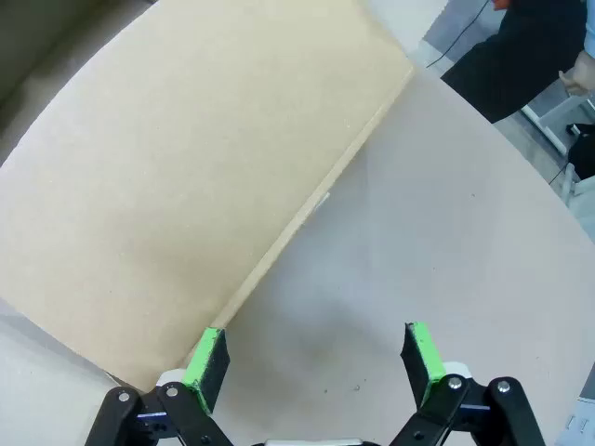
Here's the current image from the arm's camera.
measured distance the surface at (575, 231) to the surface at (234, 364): 39.9 cm
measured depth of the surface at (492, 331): 27.4 cm
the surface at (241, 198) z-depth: 14.6 cm
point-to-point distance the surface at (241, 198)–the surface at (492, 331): 26.6 cm
